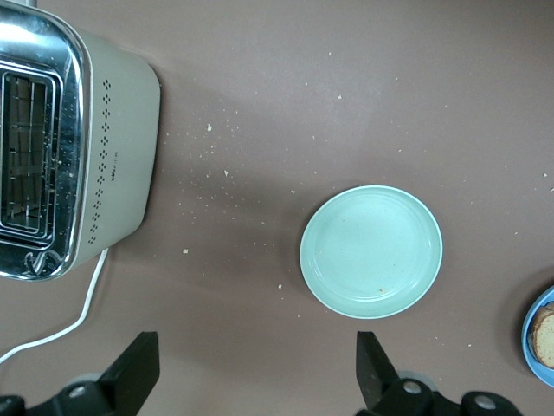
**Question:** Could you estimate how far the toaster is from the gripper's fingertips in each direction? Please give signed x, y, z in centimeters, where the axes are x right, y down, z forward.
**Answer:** (-16.2, -14.4, 12.3)

